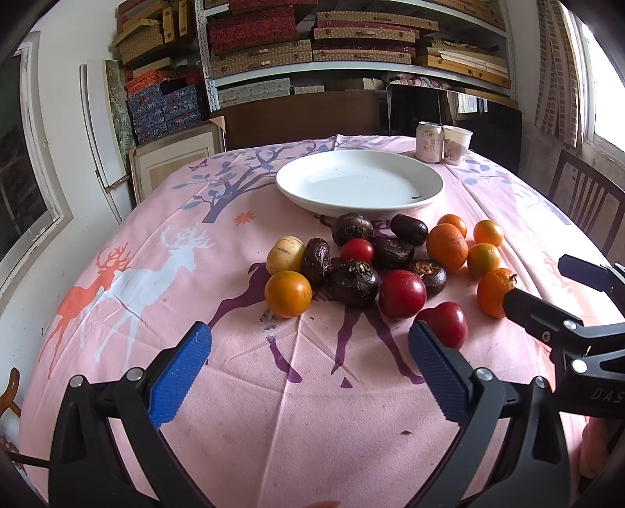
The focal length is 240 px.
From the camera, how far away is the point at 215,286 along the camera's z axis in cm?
23.0

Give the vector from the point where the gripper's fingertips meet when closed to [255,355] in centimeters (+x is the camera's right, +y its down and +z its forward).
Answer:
(-4.1, 3.9, 3.8)

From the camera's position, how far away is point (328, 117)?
3.559 feet

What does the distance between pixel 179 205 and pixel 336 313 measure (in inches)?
14.01

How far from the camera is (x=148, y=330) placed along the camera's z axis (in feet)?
0.617

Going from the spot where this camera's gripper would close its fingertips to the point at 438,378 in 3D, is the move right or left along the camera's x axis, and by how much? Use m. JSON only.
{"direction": "right", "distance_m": 0.051}

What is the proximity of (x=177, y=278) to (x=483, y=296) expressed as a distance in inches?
12.12

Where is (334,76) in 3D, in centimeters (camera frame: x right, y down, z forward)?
(14.3, -104.1, 109.9)

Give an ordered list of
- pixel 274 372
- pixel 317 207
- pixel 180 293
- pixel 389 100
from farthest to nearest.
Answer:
pixel 389 100 → pixel 317 207 → pixel 180 293 → pixel 274 372

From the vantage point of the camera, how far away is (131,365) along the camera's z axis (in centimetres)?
15.6

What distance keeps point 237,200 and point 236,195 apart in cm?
2.1

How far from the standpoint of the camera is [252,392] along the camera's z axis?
0.144 metres

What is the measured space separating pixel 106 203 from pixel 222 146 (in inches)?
30.07

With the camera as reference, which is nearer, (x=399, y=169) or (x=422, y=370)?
(x=422, y=370)

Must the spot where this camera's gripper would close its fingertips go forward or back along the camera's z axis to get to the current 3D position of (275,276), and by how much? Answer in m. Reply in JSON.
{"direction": "forward", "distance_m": 0.057}

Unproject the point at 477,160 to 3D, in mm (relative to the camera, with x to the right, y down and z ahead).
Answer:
(416, -238, 451)

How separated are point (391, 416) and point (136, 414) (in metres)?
0.138

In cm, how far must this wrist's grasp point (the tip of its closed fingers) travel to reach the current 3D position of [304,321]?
6.3

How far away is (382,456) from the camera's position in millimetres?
99

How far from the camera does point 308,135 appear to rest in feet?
3.738

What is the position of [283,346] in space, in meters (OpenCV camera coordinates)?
(-0.020, 0.068, 0.173)

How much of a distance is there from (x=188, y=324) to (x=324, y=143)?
1.812 feet

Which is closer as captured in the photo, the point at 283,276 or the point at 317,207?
the point at 283,276

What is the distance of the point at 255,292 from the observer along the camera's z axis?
221 millimetres

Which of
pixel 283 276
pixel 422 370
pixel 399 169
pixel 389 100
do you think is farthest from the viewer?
pixel 389 100

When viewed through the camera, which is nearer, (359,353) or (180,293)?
(359,353)

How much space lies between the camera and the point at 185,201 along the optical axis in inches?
15.84
